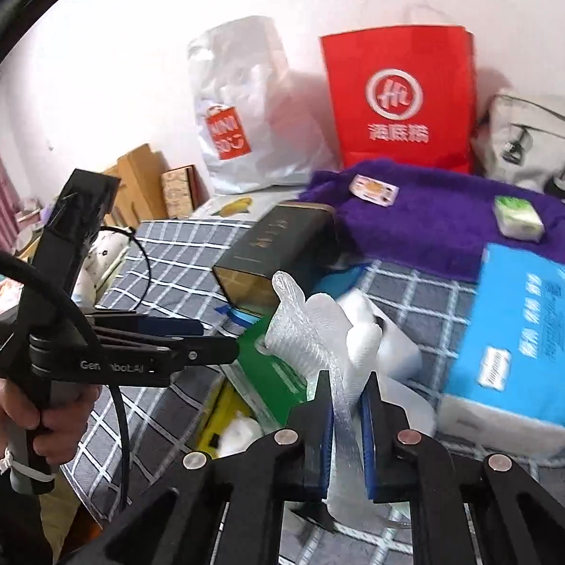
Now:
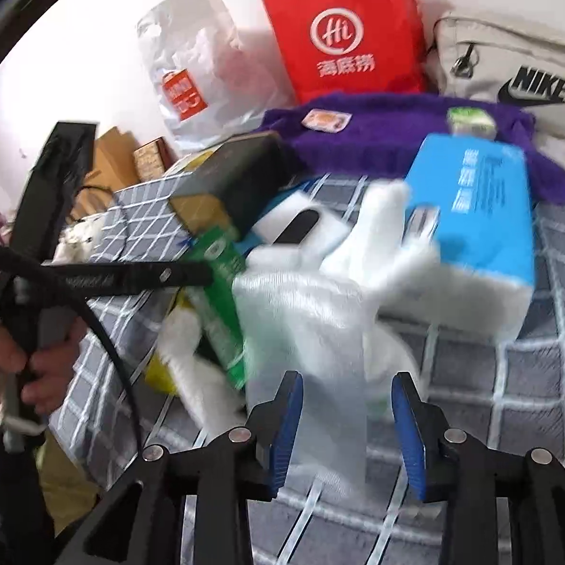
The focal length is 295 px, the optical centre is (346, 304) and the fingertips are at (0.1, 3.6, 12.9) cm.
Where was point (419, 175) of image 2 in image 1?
[487, 302]
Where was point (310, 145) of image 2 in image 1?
[366, 228]
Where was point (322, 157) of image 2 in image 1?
[376, 243]
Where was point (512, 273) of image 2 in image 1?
[561, 421]
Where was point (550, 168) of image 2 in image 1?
out of view
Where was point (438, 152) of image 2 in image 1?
[502, 272]
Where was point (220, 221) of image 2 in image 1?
[264, 293]
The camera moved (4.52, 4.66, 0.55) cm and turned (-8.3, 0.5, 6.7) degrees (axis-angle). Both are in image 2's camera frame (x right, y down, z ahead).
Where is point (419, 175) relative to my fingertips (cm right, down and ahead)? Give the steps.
Same point in image 1: (487, 302)
Lens distortion: too large to triangulate
Estimated depth ≈ 18.0 cm
Right of the camera ≈ 4.9 cm
Down from the camera ≈ -8.6 cm
From the fingertips = (right, down, depth) - fingertips = (4.9, -8.6, 18.0) - (0.1, 3.6, 12.9) = (4.8, -12.2, 5.1) cm
Would the fingertips close on that exact spot? no
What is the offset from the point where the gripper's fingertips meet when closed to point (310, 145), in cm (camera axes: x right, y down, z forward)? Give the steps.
Same point in image 1: (366, 228)
Lens distortion: too large to triangulate
Estimated depth ≈ 28.4 cm
Right of the camera ≈ -3.9 cm
Down from the camera ≈ -17.2 cm
From the fingertips = (right, down, depth) - fingertips = (-3.9, -17.2, 28.4) - (0.1, 3.6, 12.9) = (-4.0, -20.8, 15.5) cm
Would the fingertips close on that exact spot? no
